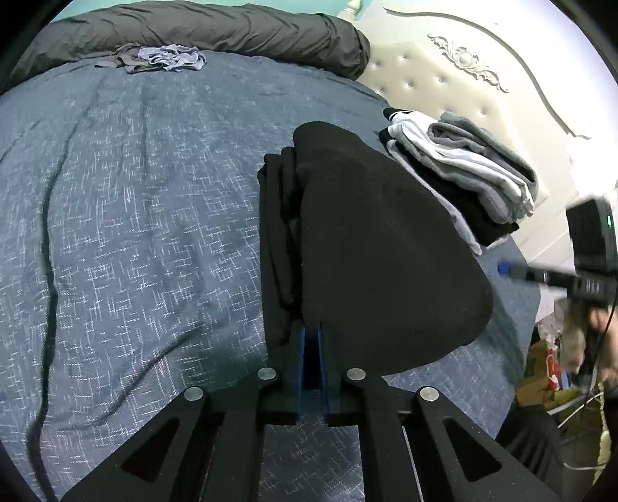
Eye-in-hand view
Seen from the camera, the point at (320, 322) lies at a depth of one hundred twenty-three millimetres.
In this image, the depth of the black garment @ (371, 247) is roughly one hundred fifty-six millimetres.
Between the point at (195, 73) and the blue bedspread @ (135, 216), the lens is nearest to the blue bedspread @ (135, 216).
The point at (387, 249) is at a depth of one hundred sixty-three millimetres.
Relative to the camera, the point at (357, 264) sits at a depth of one hundred forty-seven millimetres.
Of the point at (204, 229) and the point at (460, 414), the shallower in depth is the point at (460, 414).
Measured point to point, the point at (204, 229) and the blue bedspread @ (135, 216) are sixty-four millimetres apart.
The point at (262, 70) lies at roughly five hundred twenty-three millimetres from the camera.
